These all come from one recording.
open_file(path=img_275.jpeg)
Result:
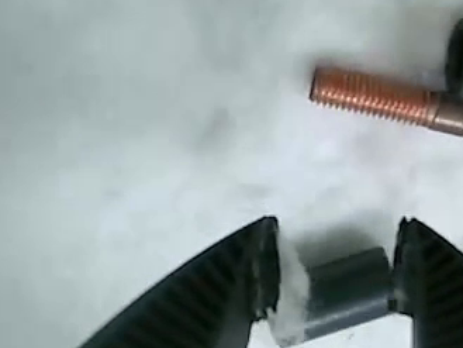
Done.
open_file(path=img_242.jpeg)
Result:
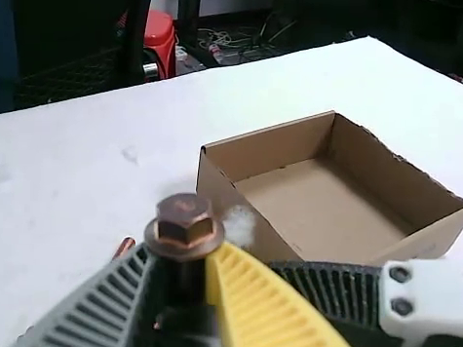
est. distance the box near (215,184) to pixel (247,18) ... 186.2 centimeters
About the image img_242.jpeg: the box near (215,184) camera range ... 33.1 centimeters
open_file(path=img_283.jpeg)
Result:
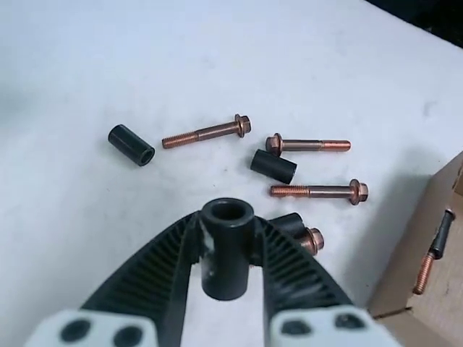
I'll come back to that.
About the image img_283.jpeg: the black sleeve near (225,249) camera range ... 11.9 centimeters
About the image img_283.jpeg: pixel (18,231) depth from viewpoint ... 21.8 centimeters
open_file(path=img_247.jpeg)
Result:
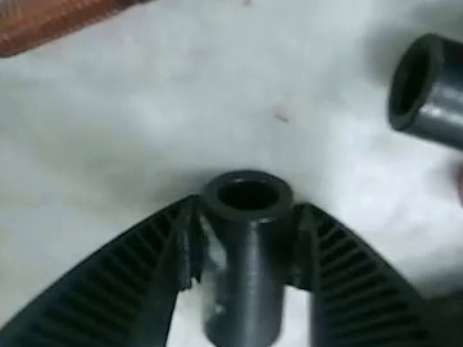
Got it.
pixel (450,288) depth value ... 12.6 centimeters
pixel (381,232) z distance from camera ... 11.9 centimeters
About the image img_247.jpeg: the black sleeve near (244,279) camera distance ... 10.8 centimeters
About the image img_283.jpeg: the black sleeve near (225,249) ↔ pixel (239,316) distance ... 10.7 centimeters
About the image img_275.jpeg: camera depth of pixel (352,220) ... 15.5 centimeters
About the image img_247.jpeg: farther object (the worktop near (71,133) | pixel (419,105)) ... The worktop near (71,133)
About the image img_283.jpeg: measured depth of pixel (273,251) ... 10.7 centimeters
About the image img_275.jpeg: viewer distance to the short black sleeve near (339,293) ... 15.4 centimeters
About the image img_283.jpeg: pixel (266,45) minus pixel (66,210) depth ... 10.8 centimeters
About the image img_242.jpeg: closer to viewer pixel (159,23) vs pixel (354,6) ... Pixel (159,23)
